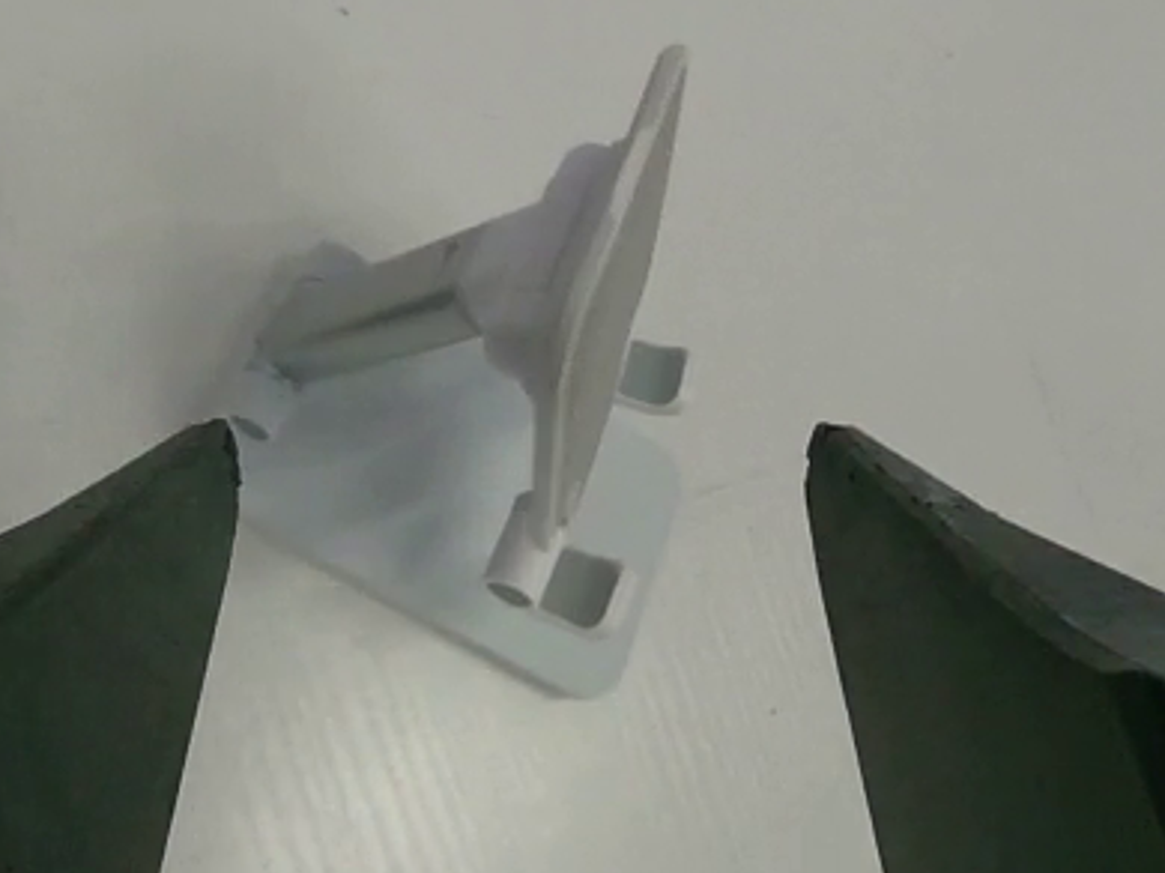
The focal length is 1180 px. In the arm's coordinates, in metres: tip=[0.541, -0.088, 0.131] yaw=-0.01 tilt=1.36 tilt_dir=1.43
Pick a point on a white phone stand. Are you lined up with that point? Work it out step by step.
White phone stand: pixel (422, 461)
Spot straight below the gripper: (247, 608)
Gap right in the picture ≈ 0.036 m
Gap up in the picture ≈ 0.036 m
Picture right, in the arm's axes = (cos(yaw), sin(yaw)) = (cos(-0.01), sin(-0.01)) = (1.000, -0.010)
Picture up, in the arm's axes = (-sin(yaw), cos(yaw)) = (0.010, 1.000)
Move = gap right × picture right + gap up × picture up = 0.036 × (1.000, -0.010) + 0.036 × (0.010, 1.000) = (0.036, 0.036) m
New position = tip + move = (0.541, -0.088) + (0.036, 0.036) = (0.577, -0.052) m
Length of the move = √(0.036² + 0.036²) = 0.051 m
Lined up (within 0.02 m)? 0.051 ≥ 0.02, so no
